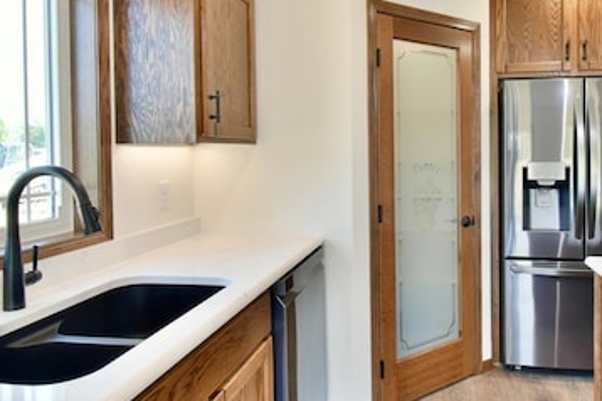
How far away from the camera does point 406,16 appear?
240 cm

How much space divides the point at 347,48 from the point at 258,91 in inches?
19.1

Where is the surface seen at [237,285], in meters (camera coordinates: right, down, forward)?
(-0.17, 0.24, 1.51)

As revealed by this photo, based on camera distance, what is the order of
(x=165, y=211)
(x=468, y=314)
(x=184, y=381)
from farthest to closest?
1. (x=468, y=314)
2. (x=165, y=211)
3. (x=184, y=381)

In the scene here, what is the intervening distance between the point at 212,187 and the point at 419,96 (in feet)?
3.81

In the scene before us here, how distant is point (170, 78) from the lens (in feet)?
6.03

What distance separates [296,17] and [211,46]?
62 centimetres

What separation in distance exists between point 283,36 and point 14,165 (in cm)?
126

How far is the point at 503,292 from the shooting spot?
9.22 ft

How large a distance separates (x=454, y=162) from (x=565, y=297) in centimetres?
101

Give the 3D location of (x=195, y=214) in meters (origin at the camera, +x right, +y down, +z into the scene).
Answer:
(-0.50, 0.06, 2.55)

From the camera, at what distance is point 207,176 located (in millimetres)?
2542

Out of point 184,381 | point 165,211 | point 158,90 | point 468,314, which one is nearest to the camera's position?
point 184,381

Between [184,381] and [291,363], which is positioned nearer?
[184,381]

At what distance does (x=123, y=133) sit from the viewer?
6.21ft

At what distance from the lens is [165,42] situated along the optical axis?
1829 millimetres

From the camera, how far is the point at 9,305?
1388mm

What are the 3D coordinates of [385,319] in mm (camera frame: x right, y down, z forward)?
(438, 590, 2504)

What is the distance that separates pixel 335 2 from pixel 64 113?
1.25 metres

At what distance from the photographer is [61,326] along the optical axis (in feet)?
4.82

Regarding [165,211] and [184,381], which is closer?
[184,381]

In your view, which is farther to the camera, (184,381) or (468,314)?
(468,314)

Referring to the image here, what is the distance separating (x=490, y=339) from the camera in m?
2.87
